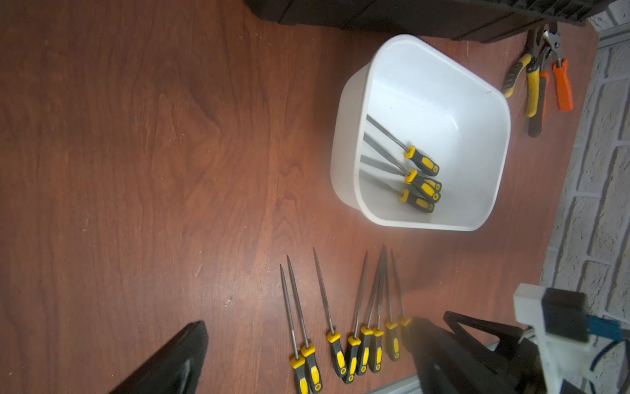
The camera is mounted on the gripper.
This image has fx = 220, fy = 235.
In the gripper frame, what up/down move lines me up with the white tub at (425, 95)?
The gripper should go 2.9 in up.
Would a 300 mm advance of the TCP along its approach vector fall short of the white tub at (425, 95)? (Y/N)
N
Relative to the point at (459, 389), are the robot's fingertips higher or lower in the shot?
In the shot, the robot's fingertips appear higher than the point at (459, 389).
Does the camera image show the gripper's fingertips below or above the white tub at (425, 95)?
In the camera image, the gripper's fingertips are below the white tub at (425, 95).
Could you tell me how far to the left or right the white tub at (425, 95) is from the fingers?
6.0 in to the right, approximately.
